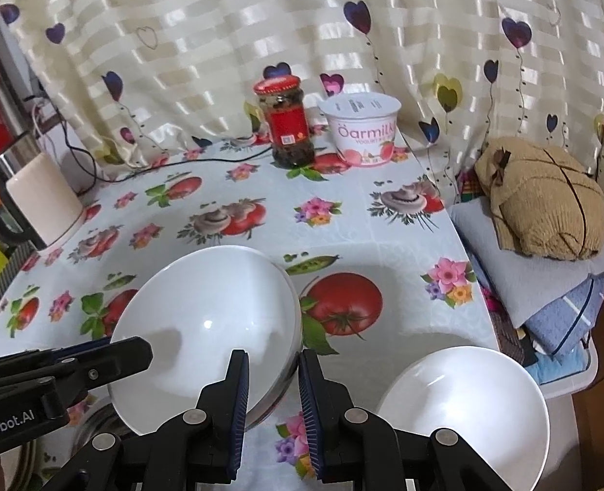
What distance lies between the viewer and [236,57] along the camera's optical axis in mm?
440

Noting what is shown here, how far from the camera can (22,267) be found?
1.438 ft

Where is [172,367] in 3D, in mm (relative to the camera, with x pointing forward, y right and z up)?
(155, -76, -72)

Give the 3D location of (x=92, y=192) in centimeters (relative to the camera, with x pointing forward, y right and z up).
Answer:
(58.8, -49.9, 14.5)

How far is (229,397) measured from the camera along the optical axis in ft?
0.267

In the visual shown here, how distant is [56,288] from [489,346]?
56.2 centimetres

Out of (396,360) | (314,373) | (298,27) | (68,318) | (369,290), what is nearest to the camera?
(314,373)

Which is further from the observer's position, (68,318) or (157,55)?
(157,55)

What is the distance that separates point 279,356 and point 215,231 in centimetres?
25.6

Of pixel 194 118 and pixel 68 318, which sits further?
pixel 194 118

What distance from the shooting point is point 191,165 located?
0.537m

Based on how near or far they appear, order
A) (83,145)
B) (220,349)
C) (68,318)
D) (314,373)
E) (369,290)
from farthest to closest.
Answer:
(83,145) → (68,318) → (369,290) → (220,349) → (314,373)

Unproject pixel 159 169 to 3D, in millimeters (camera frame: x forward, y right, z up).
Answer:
(563, -293, 166)

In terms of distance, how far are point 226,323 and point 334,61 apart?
0.478 m

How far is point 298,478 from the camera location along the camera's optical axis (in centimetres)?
15.8

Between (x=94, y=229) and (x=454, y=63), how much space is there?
2.332ft

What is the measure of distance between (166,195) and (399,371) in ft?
1.452

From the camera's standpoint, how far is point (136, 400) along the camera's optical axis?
0.124 m

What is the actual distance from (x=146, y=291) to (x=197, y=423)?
118mm

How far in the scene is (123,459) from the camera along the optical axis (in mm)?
51

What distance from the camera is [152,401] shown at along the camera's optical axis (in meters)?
0.130

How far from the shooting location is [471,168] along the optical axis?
0.551 meters

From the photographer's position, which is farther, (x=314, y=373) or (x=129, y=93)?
(x=129, y=93)
